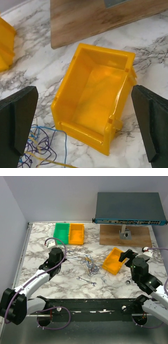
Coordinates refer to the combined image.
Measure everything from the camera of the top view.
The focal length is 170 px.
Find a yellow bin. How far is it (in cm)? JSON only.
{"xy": [96, 93], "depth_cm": 37.7}
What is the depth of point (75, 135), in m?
0.320
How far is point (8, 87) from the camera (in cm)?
48.4
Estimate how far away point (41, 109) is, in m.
0.414
